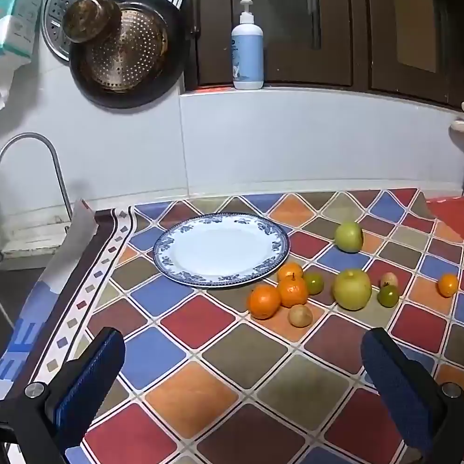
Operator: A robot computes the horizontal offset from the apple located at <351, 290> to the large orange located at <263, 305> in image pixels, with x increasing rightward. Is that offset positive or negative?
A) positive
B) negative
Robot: B
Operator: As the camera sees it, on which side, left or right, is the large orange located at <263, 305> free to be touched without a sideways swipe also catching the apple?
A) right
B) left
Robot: B
